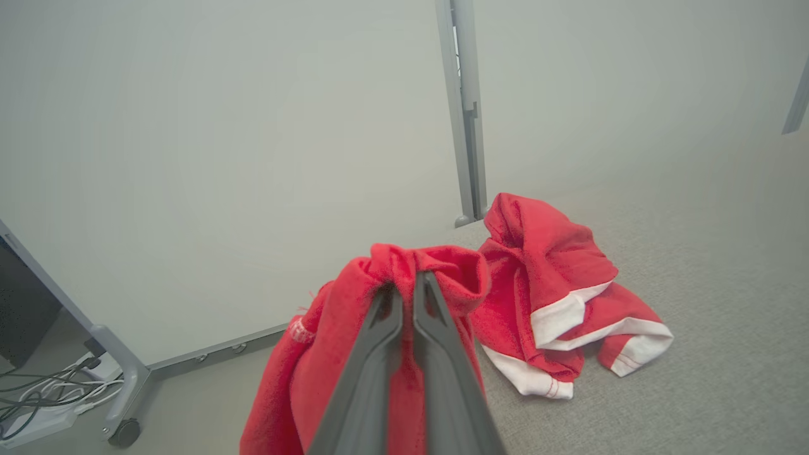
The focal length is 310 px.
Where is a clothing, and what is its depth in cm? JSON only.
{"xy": [557, 307], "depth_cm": 23.5}
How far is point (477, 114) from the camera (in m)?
0.706
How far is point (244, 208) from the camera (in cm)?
68.3
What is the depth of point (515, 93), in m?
0.699
